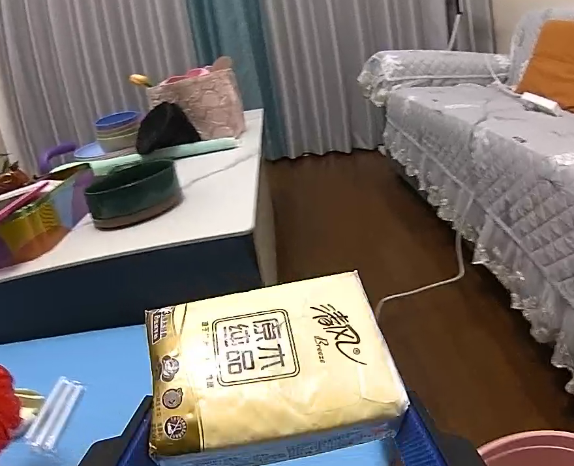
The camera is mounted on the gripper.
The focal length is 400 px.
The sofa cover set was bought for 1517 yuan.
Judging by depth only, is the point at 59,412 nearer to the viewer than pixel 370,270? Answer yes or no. yes
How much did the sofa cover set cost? 1517 yuan
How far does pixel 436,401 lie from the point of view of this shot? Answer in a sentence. The distance between the lens and pixel 436,401 is 66.4 cm.
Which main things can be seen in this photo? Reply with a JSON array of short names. ["tissue pack", "sofa", "orange cushion", "curtains", "white-topped table", "dark green bowl", "pink bag", "white cable"]
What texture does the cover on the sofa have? The sofa cover has a quilted texture with a lacy, ruffled edge.
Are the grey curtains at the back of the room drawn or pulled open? Drawn closed
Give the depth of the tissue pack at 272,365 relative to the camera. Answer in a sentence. The tissue pack at 272,365 sits 10.1 cm from the camera.
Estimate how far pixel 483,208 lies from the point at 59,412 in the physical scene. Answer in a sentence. In the real scene, the point at 59,412 and pixel 483,208 are separated by 93.7 cm, point to point.
